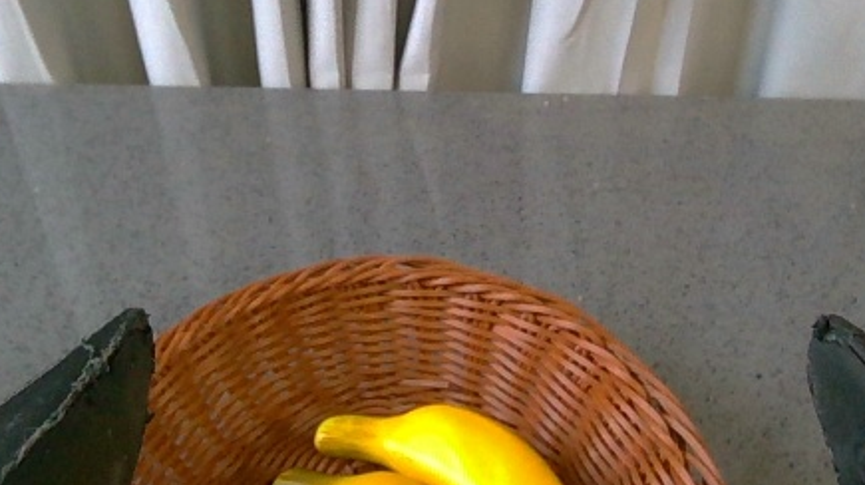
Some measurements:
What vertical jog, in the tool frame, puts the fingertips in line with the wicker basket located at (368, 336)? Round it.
down 0.18 metres
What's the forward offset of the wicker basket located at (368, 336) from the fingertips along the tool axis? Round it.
0.20 metres
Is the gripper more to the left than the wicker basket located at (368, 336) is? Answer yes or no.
no
